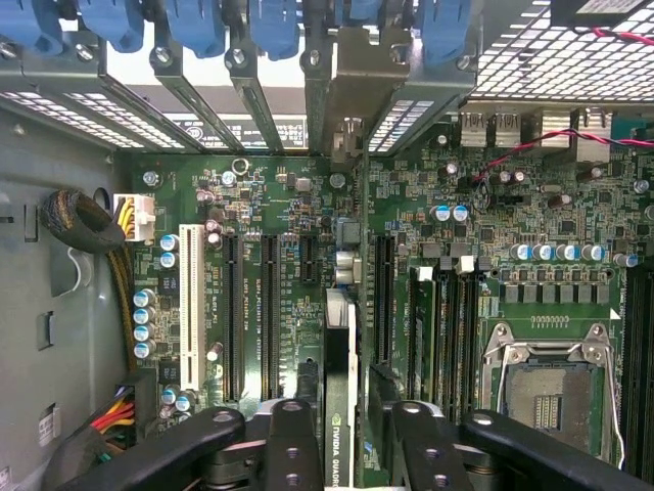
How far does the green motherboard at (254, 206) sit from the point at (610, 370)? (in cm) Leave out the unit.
21.8
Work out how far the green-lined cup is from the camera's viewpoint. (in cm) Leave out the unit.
not in view
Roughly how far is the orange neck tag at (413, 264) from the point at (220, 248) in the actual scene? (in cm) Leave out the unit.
orange neck tag not visible
